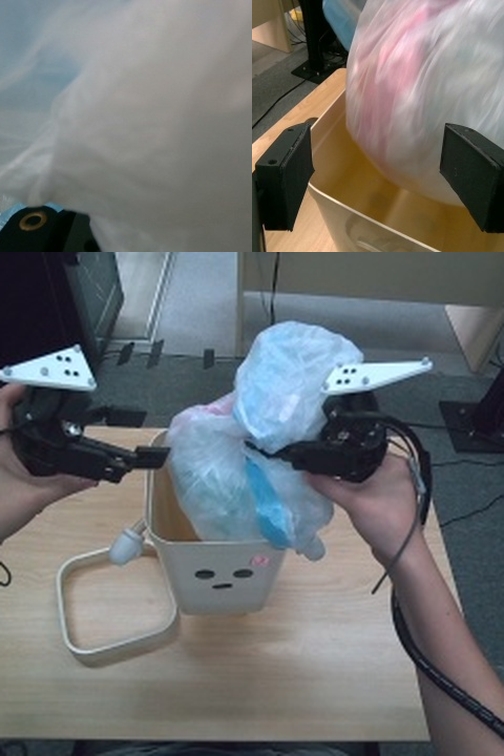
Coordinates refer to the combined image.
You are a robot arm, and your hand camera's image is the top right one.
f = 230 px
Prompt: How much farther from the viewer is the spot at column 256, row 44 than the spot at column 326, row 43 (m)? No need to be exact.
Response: Around 0.3 meters

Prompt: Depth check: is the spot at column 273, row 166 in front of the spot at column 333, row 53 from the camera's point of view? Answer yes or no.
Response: Yes

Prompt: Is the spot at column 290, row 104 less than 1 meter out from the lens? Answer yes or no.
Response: No

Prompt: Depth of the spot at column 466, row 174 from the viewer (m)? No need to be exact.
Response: Around 0.1 meters

